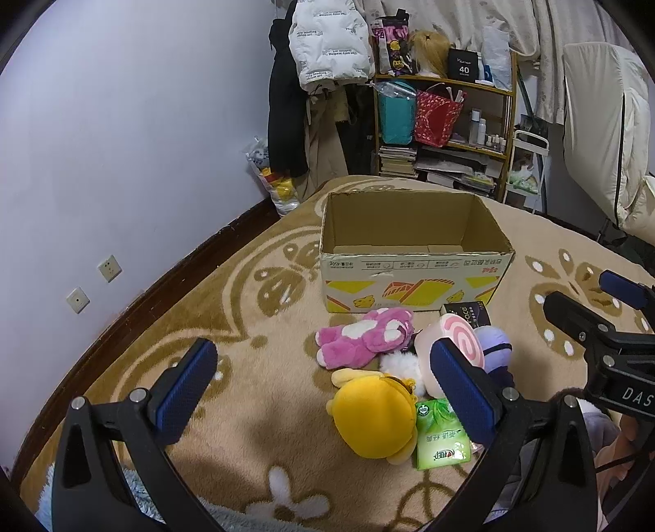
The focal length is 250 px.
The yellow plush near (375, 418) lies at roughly 176 mm from the camera.
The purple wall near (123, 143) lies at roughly 657 mm from the camera.
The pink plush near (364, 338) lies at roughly 262 mm from the camera.
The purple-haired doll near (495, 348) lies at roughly 224 mm from the camera.
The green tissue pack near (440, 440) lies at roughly 176 mm from the camera.
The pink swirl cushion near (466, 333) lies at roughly 220 mm from the camera.
